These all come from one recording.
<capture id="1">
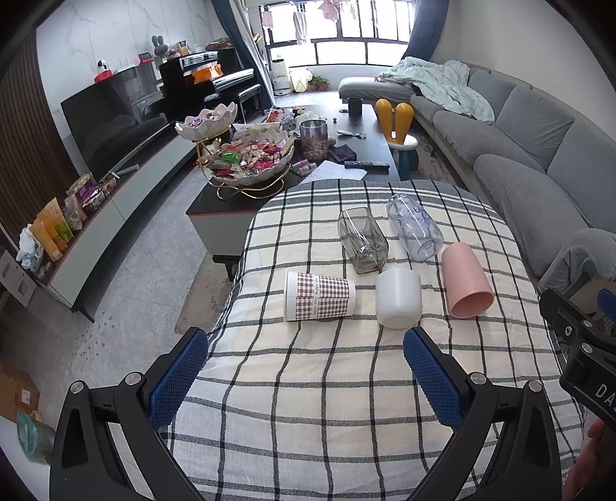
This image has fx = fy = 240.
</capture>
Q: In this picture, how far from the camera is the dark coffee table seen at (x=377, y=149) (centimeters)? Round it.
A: Roughly 86 cm.
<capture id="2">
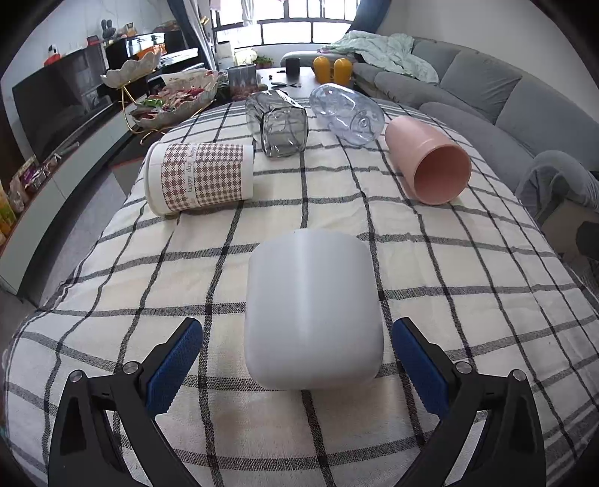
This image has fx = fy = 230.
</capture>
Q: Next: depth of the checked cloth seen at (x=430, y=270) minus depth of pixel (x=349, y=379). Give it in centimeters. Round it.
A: Roughly 8 cm.
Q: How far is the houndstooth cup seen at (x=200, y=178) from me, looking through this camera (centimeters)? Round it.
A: Roughly 17 cm.
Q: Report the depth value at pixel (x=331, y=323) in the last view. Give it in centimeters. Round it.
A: Roughly 9 cm.
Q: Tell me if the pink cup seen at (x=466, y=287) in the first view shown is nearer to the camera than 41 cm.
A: Yes.
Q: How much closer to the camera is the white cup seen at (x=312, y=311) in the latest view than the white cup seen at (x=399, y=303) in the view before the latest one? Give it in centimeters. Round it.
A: 20 cm.
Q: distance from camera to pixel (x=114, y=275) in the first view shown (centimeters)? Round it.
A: Roughly 115 cm.
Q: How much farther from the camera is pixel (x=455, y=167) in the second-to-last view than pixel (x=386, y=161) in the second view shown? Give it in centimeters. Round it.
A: 93 cm.
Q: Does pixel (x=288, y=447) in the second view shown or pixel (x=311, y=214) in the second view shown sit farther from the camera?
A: Pixel (x=311, y=214) in the second view shown.
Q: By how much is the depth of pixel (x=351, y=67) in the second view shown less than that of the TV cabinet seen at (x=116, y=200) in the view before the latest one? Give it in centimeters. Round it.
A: 16 cm.
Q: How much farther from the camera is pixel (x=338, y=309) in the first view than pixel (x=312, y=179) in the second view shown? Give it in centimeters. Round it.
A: 7 cm.
